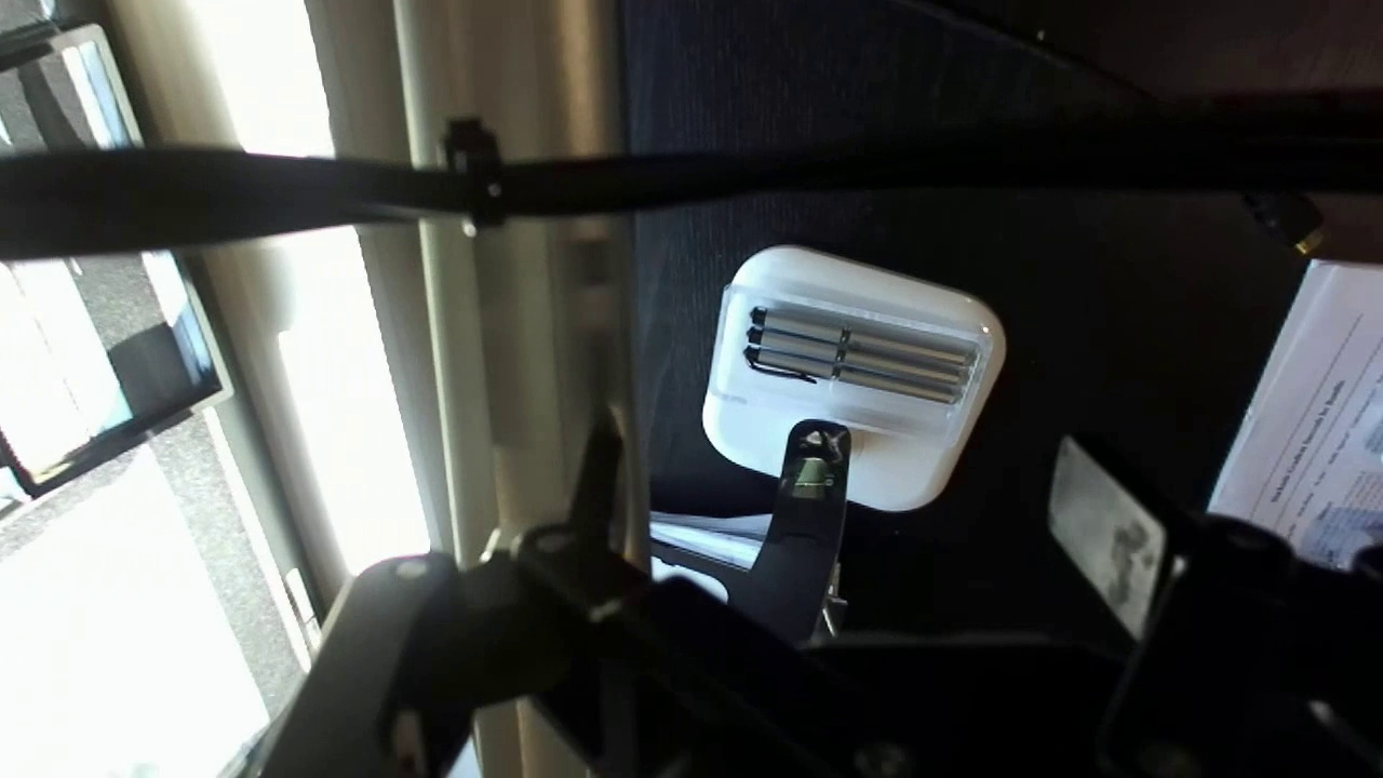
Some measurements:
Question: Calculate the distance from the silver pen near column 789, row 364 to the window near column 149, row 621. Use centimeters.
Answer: around 52.9 centimeters

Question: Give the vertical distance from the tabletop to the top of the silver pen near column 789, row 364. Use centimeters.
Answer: around 2.8 centimeters

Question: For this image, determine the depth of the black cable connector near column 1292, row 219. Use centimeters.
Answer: around 41.2 centimeters

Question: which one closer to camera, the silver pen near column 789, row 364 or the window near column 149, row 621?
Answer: the silver pen

